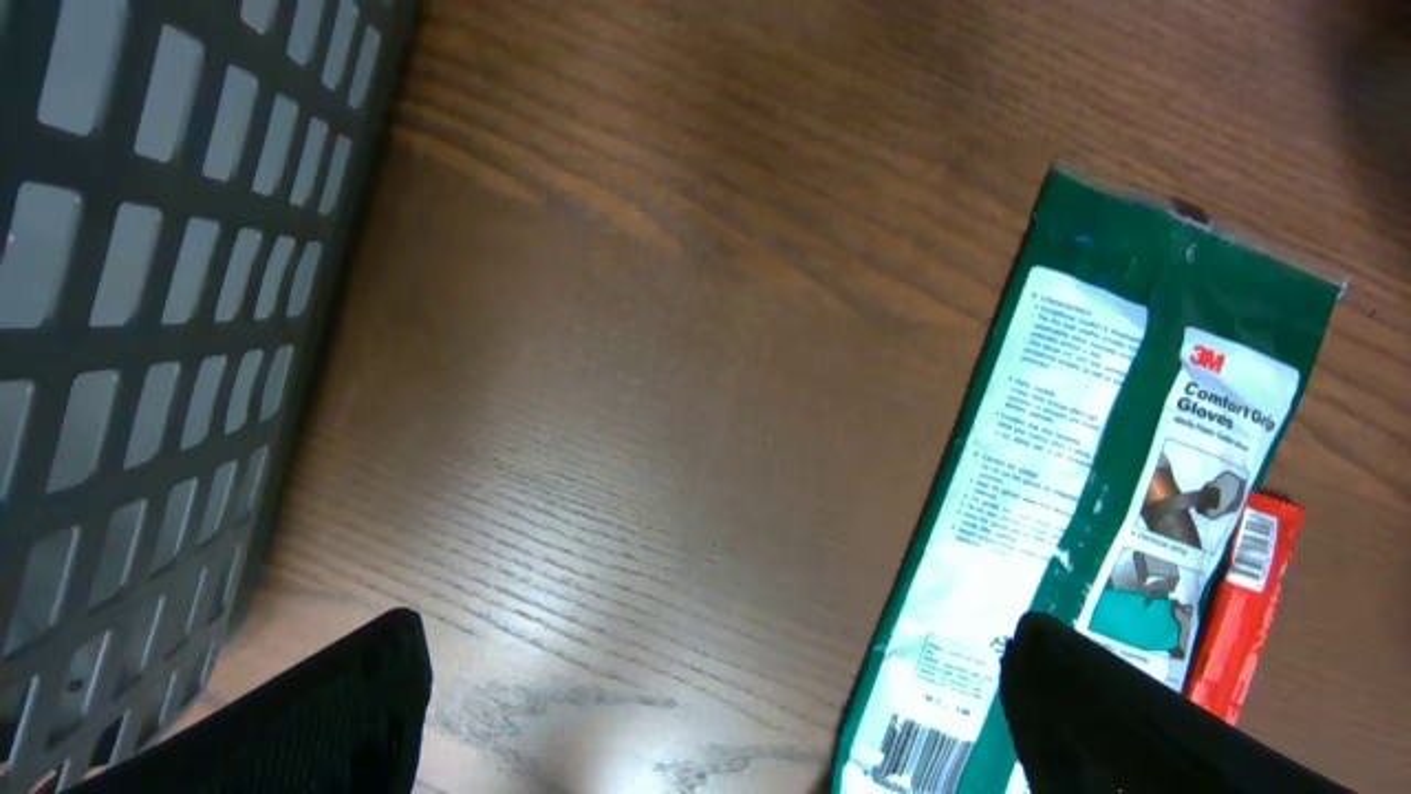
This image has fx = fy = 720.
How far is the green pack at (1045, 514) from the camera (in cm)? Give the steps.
Actual span ~ 12.3 cm
Edge pixels: (937, 473), (1211, 577)
Apparent span = sqrt((1211 - 937)**2 + (577 - 473)**2) = 293 px
Distance from the camera = focal length * actual span / apparent span = 720 * 12.3 / 293 = 30.2 cm
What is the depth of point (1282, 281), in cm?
29.9
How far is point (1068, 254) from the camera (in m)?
0.292
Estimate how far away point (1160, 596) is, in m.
0.294
